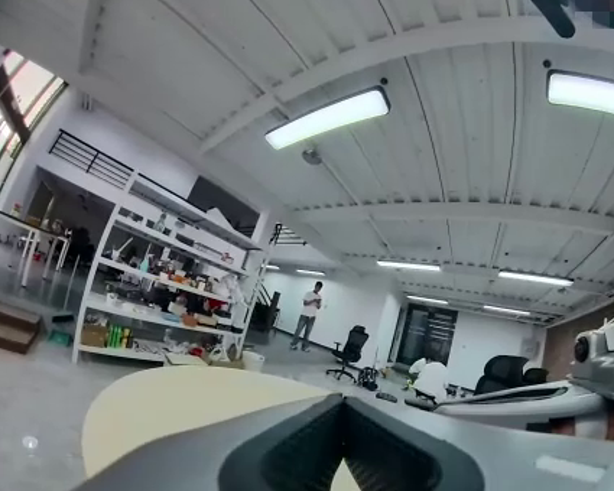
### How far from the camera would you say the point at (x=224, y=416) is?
Roughly 512 mm.

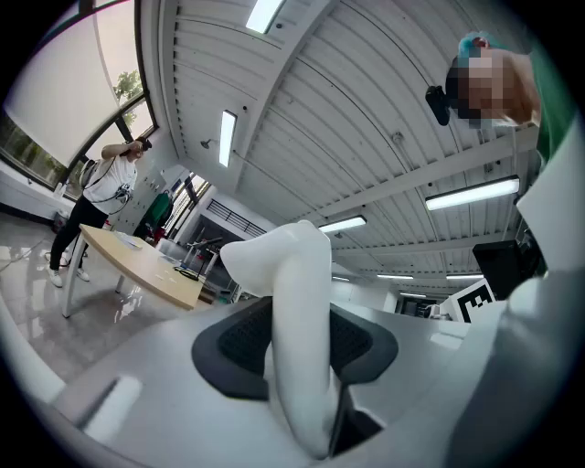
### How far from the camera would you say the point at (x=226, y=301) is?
Roughly 3121 mm.

